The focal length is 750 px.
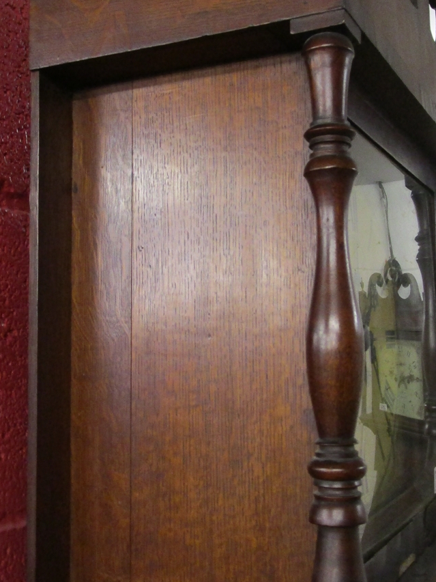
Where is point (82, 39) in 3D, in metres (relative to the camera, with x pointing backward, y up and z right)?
(-0.63, 0.21, -0.11)

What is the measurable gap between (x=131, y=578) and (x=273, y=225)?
0.32 metres

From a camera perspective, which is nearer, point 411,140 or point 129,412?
point 129,412

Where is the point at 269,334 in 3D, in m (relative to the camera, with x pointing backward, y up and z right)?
(-0.60, -0.03, 0.04)

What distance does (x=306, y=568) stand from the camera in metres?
0.57

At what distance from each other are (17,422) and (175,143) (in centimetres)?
30

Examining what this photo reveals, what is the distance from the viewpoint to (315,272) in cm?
54

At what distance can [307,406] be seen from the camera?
1.89 ft

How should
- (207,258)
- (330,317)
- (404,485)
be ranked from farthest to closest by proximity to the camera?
(404,485)
(207,258)
(330,317)

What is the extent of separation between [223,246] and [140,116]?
5.7 inches

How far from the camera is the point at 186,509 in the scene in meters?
0.61

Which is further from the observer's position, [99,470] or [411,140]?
[411,140]

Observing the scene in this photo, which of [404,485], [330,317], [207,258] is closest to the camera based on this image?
[330,317]

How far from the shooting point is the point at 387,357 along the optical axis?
784 mm

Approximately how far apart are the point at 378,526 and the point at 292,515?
0.49 ft

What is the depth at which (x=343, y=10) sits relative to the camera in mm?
528

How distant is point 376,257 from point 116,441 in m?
0.31

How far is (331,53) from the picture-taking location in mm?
534

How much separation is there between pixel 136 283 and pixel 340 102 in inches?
9.2

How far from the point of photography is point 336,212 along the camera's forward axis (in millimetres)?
534

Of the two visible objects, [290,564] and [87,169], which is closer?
[290,564]

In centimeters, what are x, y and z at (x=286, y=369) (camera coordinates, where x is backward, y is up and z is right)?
(-59, -6, 5)

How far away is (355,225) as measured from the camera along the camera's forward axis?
671 mm
